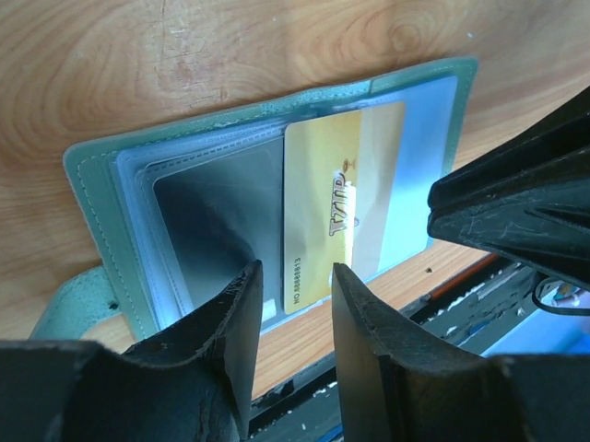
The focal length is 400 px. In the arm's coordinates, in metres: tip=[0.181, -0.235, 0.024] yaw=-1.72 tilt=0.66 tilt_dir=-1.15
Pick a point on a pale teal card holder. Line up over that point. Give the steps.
Pale teal card holder: pixel (100, 198)
Going straight down, the gripper lands at: (282, 258)
Offset right in the image: about -0.058 m
Offset up in the image: about 0.041 m
Image right, in the arm's axes = (cos(yaw), sin(yaw)) = (cos(-1.72), sin(-1.72)) = (-0.149, -0.989)
Image up, in the arm's axes = (-sin(yaw), cos(yaw)) = (0.989, -0.149)
Move = offset right * image right + offset up * image up = -0.058 * (-0.149, -0.989) + 0.041 * (0.989, -0.149) = (0.049, 0.051) m
Goal = tip + move = (0.181, -0.235) + (0.049, 0.051) = (0.230, -0.184) m
Distance to move = sqrt(0.049^2 + 0.051^2) = 0.071 m
Lined up before the move (within 0.02 m)? 0.071 >= 0.02, so no
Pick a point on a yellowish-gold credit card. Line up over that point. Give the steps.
Yellowish-gold credit card: pixel (336, 198)
Going straight down, the gripper lands at: (282, 258)
Offset right in the image: about 0.023 m
Offset up in the image: about 0.021 m
Image right, in the arm's axes = (cos(yaw), sin(yaw)) = (cos(-1.72), sin(-1.72)) = (-0.149, -0.989)
Image up, in the arm's axes = (-sin(yaw), cos(yaw)) = (0.989, -0.149)
Move = offset right * image right + offset up * image up = 0.023 * (-0.149, -0.989) + 0.021 * (0.989, -0.149) = (0.017, -0.026) m
Goal = tip + move = (0.181, -0.235) + (0.017, -0.026) = (0.198, -0.261) m
Distance to move = sqrt(0.017^2 + (-0.026)^2) = 0.031 m
Lined up before the move (within 0.02 m)? 0.031 >= 0.02, so no
